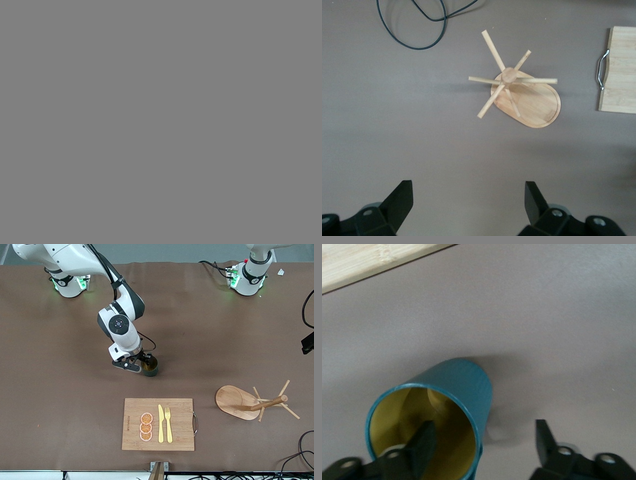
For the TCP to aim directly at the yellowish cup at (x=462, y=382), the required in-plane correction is 0.02 metres left and 0.03 metres up.
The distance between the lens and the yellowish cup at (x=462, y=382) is 0.17 metres.
